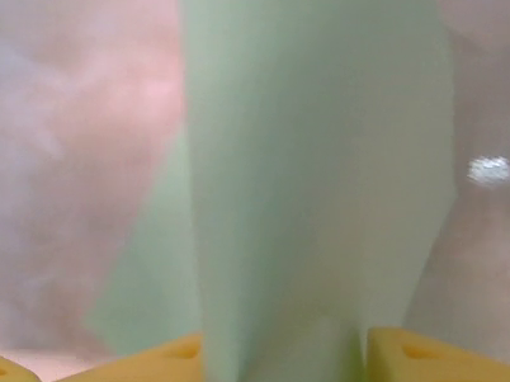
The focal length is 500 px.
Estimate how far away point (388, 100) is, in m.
0.135
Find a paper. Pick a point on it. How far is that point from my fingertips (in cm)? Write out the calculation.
Where the fingertips would meet: pixel (303, 350), depth ~ 9.3 cm
Paper: pixel (320, 67), depth ~ 13.9 cm
Forward = object depth - fingertip depth = 13.9 - 9.3 = 4.6 cm
Right of the fingertips ~ 0.5 cm
Down from the fingertips ~ -6.1 cm
Total distance = sqrt(forward**2 + right**2 + down**2) = sqrt(4.6**2 + 0.5**2 + (-6.1)**2) = 7.7 cm
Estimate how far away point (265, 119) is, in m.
0.140
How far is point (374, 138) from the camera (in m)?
0.137
